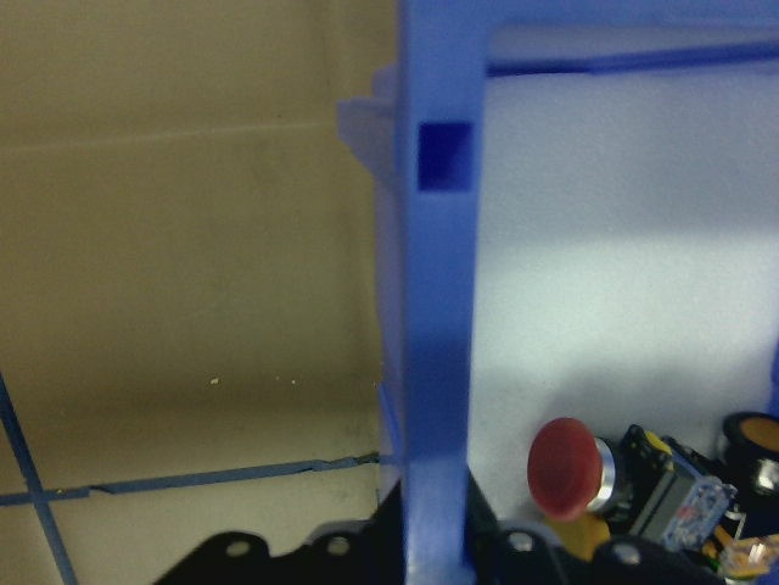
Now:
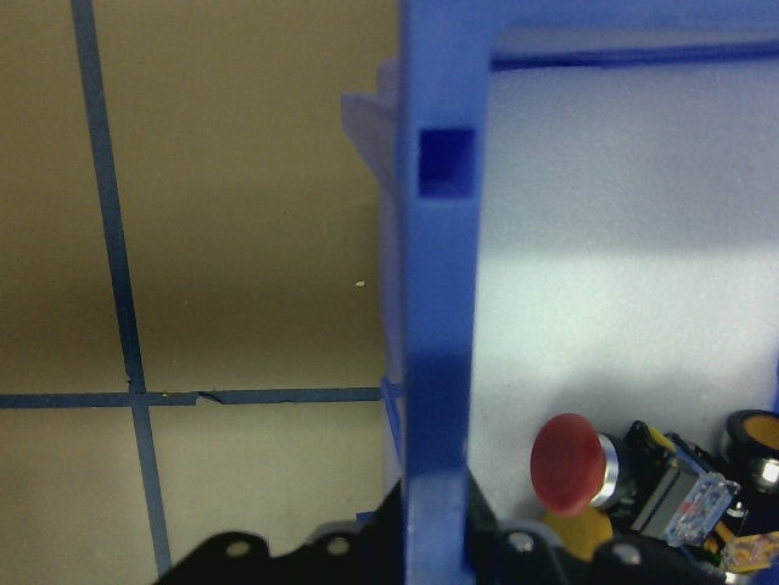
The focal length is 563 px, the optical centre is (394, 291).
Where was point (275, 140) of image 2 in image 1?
[114, 266]
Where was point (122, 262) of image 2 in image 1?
[0, 383]
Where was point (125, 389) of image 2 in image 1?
[25, 489]
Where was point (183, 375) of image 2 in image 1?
[73, 473]
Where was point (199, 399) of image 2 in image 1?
[91, 492]
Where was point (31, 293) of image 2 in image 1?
out of view
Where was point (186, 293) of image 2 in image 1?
[62, 403]
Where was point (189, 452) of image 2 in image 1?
[92, 538]
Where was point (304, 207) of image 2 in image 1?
[152, 319]
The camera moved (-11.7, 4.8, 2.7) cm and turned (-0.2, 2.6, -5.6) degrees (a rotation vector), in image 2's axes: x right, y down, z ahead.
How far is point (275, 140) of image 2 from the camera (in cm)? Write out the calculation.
In image 1: (114, 266)
Lens distortion: small
Corrected for the turn = (114, 266) rotated by (0.2, -2.6, 5.6) degrees = (85, 234)
Disparity in x = 85 - 275 = -190 px
Pixels from centre = 85 - 394 = -309 px
Depth = (focal length * move right - pixels from centre * move ahead) / disparity = (563 * (-11.7) - (-309) * 2.7) / (-190) = (-6587.1 - (-834.3)) / (-190) = -5752.8 / (-190) = 30.3 cm
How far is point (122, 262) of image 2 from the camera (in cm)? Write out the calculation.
In image 1: (0, 383)
Lens distortion: small
Corrected for the turn = (0, 383) rotated by (0.2, -2.6, 5.6) degrees = (-46, 343)
Disparity in x = -46 - 122 = -168 px
Pixels from centre = -46 - 394 = -440 px
Depth = (focal length * move right - pixels from centre * move ahead) / disparity = (563 * (-11.7) - (-440) * 2.7) / (-168) = (-6587.1 - (-1188)) / (-168) = -5399.1 / (-168) = 32.1 cm
